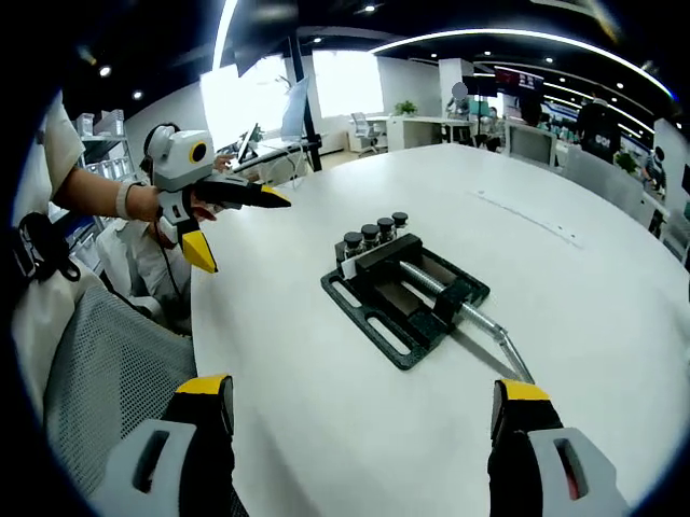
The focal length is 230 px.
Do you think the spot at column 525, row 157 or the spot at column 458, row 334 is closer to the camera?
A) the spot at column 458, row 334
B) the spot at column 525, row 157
A

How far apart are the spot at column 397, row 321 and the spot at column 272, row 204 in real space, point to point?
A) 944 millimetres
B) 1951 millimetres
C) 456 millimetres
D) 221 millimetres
D

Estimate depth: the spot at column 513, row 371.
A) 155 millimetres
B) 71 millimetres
A

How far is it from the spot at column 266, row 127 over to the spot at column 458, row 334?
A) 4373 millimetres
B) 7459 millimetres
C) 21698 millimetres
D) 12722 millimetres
A

